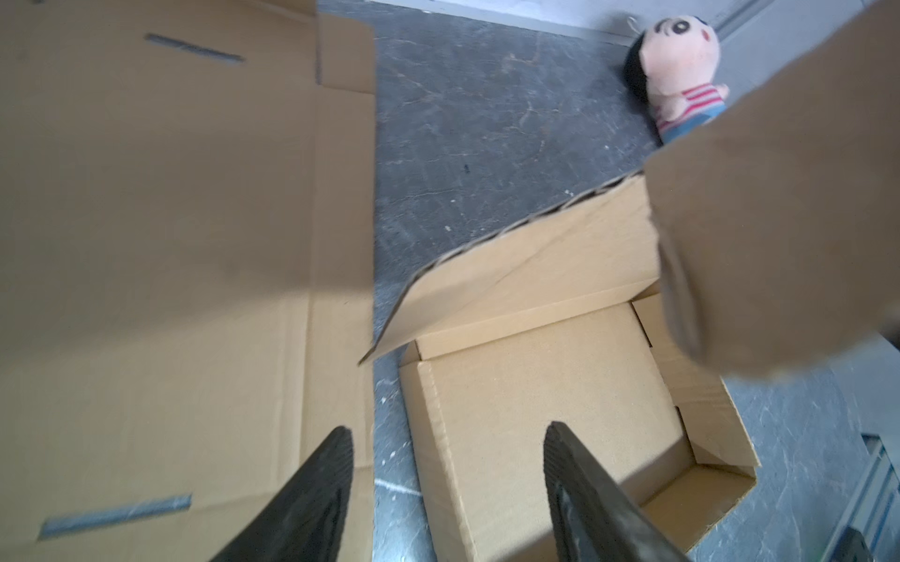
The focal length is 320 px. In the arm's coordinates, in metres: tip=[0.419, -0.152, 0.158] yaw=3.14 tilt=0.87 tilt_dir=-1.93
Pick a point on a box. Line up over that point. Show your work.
Box: pixel (189, 165)
Going straight down, the gripper lands at: (367, 412)
Error right in the picture ≈ -0.128 m
Error up in the picture ≈ 0.146 m
Picture right, in the arm's axes = (cos(yaw), sin(yaw)) = (cos(3.14), sin(3.14)) = (-1.000, 0.002)
Picture up, in the arm's axes = (-sin(yaw), cos(yaw)) = (-0.002, -1.000)
Move = error right × picture right + error up × picture up = -0.128 × (-1.000, 0.002) + 0.146 × (-0.002, -1.000) = (0.128, -0.146) m
New position = tip + move = (0.419, -0.152) + (0.128, -0.146) = (0.547, -0.298) m
Distance to move = √(0.128² + (-0.146)²) = 0.194 m
Lined up already (within 0.02 m)? 0.194 ≥ 0.02, so no
